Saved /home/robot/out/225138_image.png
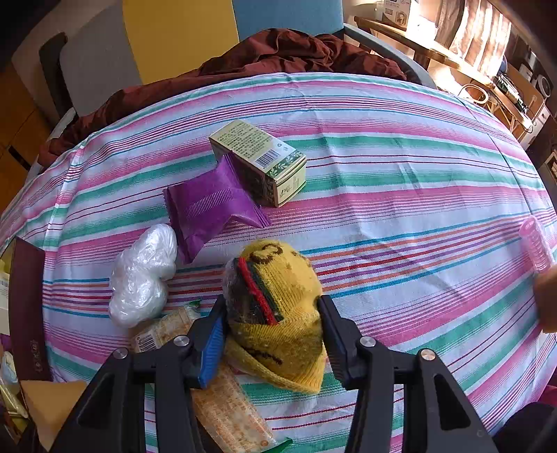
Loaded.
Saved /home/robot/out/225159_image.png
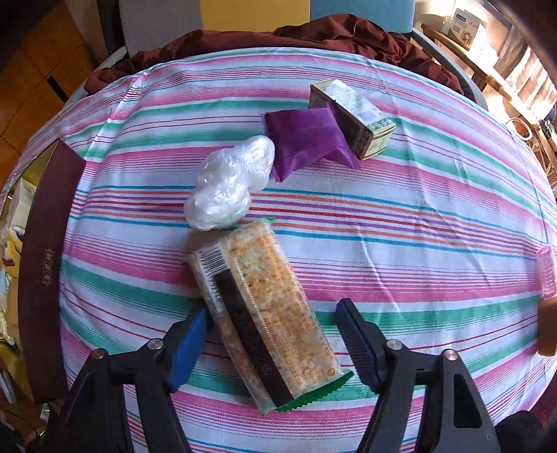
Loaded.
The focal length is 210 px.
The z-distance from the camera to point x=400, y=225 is 130 millimetres.
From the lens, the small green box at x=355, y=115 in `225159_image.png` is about 124 millimetres away.
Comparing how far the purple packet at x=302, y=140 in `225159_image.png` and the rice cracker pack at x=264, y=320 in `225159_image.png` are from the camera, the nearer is the rice cracker pack.
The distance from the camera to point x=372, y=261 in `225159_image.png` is 124 millimetres.
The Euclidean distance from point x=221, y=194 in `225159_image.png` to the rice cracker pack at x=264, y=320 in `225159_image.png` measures 64 millimetres.
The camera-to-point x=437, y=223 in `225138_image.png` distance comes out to 135 millimetres.
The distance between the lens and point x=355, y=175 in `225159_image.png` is 143 millimetres.
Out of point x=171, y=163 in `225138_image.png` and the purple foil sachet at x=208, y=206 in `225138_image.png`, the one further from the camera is point x=171, y=163 in `225138_image.png`.
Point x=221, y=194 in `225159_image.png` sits 98 millimetres from the camera.
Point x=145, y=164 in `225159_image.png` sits 153 millimetres from the camera.
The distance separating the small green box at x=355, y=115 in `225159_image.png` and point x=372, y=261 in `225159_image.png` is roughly 102 millimetres.
